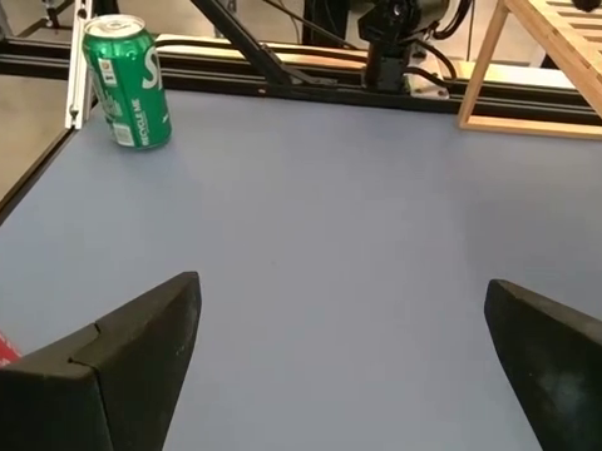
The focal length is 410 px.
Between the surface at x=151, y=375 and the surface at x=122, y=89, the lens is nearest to the surface at x=151, y=375.
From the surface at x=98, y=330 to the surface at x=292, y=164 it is 38.7 centimetres.
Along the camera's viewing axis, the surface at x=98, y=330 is 7.2 centimetres out.
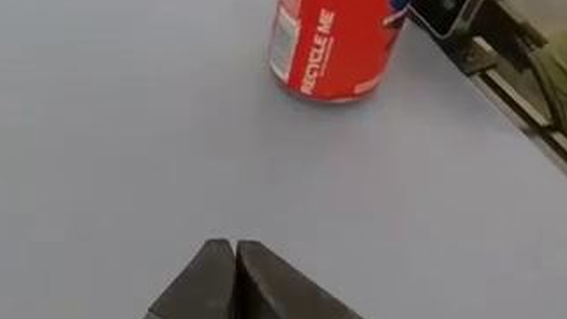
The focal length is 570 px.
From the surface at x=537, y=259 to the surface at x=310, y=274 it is 10.4 centimetres.
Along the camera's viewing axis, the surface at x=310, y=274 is 25.9 centimetres out.
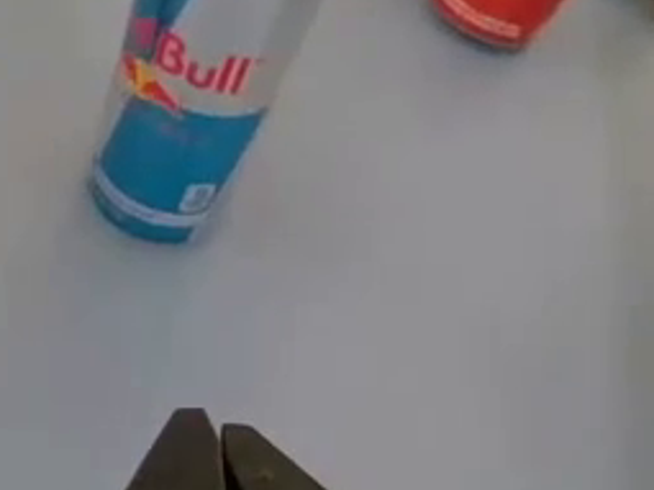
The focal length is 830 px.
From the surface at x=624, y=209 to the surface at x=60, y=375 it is 29.1 centimetres.
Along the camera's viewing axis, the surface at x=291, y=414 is 27.8 centimetres out.
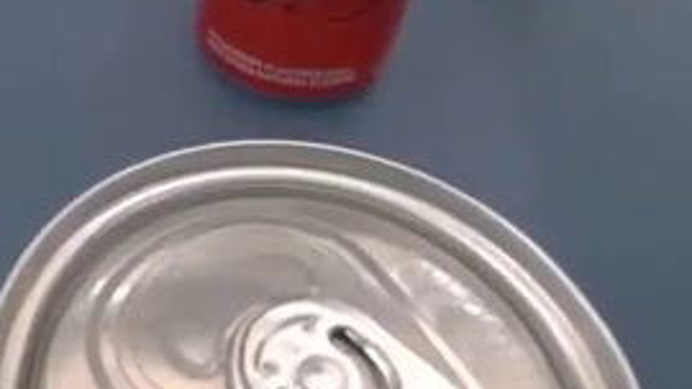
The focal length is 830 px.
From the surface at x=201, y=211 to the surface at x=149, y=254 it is 0.7 centimetres.
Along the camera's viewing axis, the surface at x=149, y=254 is 7.8 centimetres out.
